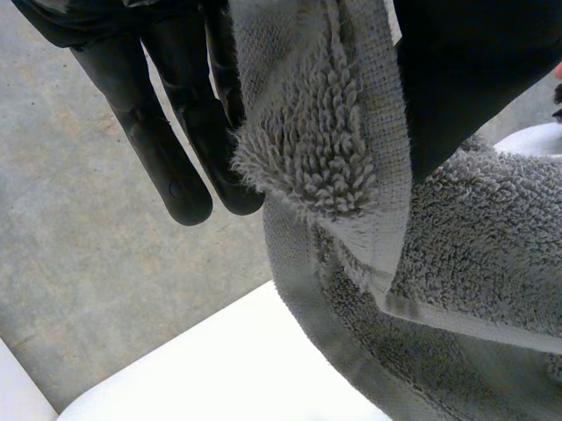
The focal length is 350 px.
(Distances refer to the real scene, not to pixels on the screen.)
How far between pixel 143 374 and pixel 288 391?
13.05 inches

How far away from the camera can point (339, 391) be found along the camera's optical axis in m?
0.337

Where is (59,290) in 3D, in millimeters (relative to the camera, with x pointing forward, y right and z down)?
(605, -394, 137)

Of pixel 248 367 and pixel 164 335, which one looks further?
pixel 164 335

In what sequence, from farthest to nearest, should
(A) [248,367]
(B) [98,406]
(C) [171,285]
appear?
1. (C) [171,285]
2. (B) [98,406]
3. (A) [248,367]

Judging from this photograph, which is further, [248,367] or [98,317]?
[98,317]

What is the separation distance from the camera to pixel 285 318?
52.5cm

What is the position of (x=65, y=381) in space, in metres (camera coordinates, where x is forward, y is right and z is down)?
(0.617, -0.391, 0.305)

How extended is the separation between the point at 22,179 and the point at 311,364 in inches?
21.88

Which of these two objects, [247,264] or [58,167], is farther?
[247,264]

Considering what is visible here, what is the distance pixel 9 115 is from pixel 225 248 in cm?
42.8

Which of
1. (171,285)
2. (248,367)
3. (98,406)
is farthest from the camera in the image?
(171,285)

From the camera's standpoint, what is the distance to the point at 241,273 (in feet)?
2.302

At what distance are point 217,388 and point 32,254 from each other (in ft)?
1.341

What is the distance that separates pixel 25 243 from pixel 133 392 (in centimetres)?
31.3

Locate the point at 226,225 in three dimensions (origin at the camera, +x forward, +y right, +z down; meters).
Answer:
(0.686, -0.111, 0.025)

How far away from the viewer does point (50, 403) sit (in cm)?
59.9

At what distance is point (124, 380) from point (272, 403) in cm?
36.0

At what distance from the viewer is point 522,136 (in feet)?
2.715

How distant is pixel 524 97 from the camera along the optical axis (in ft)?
2.951

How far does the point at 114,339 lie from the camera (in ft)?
2.089

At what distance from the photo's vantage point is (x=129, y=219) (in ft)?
2.071

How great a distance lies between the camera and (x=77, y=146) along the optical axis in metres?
0.598
